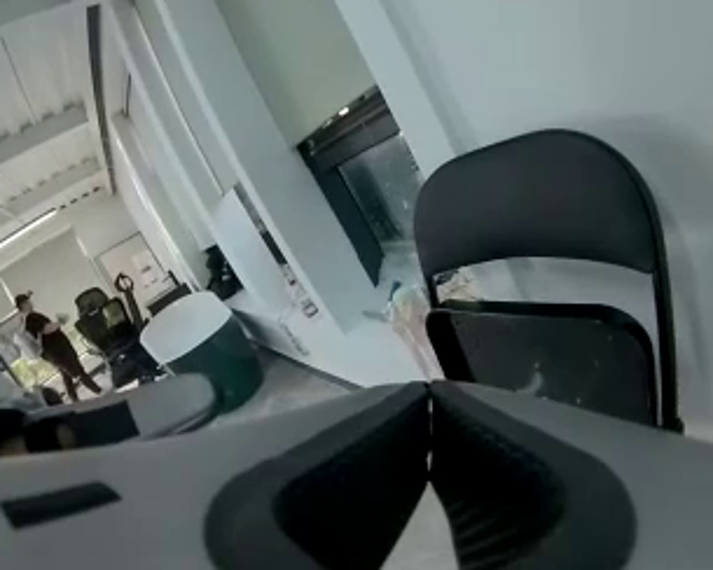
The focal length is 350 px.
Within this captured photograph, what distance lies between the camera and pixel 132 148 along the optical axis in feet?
10.564

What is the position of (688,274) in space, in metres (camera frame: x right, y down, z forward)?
(0.490, 0.008, 0.392)

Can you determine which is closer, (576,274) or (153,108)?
(576,274)

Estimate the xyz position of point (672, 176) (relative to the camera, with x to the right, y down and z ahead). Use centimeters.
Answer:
(41.2, -12.7, 33.5)

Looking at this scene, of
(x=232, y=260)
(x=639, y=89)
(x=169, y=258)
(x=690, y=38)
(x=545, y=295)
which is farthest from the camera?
(x=169, y=258)

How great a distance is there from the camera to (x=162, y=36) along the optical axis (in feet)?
5.032

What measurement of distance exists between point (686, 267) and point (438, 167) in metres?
0.451

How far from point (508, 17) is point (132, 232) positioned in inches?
253.65

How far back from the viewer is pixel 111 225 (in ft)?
17.465

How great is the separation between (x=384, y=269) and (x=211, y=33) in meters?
1.164

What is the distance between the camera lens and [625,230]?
1.153 ft

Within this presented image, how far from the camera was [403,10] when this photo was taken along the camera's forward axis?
1.540 feet

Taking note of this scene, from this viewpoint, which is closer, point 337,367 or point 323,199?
point 323,199

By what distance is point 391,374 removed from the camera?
4.430 feet

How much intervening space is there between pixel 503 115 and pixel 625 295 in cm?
37.5

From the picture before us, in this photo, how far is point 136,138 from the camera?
3228 mm

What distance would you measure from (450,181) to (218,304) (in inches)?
98.92

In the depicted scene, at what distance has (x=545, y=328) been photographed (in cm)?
49.5

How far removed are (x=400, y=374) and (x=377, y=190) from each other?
2.360 feet

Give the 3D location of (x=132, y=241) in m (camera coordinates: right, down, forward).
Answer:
(-3.691, -0.574, 5.473)

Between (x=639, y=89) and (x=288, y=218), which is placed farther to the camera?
(x=288, y=218)

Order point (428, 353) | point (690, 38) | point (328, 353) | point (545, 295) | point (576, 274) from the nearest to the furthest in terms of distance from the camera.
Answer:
point (690, 38), point (576, 274), point (545, 295), point (428, 353), point (328, 353)

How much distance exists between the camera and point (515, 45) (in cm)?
38.4
